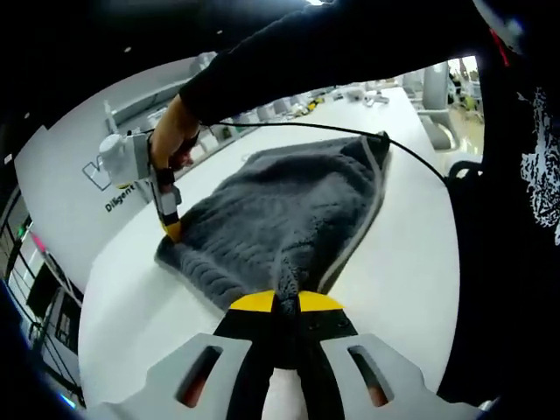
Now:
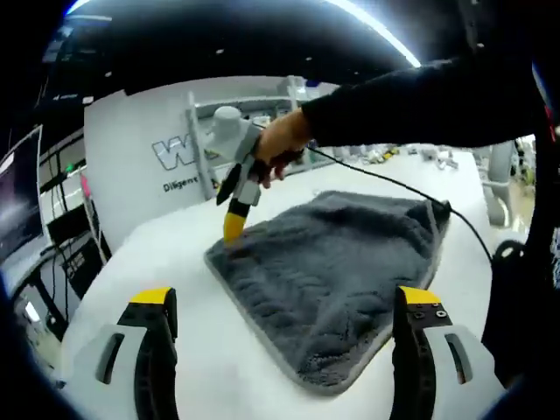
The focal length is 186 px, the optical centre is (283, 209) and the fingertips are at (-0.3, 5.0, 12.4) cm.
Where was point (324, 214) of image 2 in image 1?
[256, 177]
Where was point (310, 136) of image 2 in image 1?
[196, 120]
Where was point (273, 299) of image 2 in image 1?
[225, 276]
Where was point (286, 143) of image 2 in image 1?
[177, 137]
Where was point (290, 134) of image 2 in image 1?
[175, 126]
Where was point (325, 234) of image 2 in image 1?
[262, 196]
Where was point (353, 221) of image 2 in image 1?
[285, 174]
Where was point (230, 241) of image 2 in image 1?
[174, 234]
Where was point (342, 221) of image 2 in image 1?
[275, 178]
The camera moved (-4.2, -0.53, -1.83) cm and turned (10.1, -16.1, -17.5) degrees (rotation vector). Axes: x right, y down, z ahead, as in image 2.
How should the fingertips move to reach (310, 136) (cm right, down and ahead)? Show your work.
Same point in image 1: (196, 120)
Lens distortion: too large to triangulate
Depth ≈ 29.0 cm
Right of the camera ≈ 4.4 cm
Down from the camera ≈ -12.1 cm
From the fingertips = (right, down, depth) − fingertips = (4.4, -12.1, 29.0) − (-0.3, 5.0, 12.4) = (4.7, -17.1, 16.6) cm
Would the fingertips close on that exact spot? no
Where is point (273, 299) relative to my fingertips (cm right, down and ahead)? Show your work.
Same point in image 1: (225, 276)
Lens distortion: too large to triangulate
Depth ≈ 17.9 cm
Right of the camera ≈ -1.1 cm
Down from the camera ≈ 9.5 cm
From the fingertips = (right, down, depth) − fingertips = (-1.1, 9.5, 17.9) − (-0.3, 5.0, 12.4) = (-0.8, 4.5, 5.5) cm
Would the fingertips close on that exact spot? no
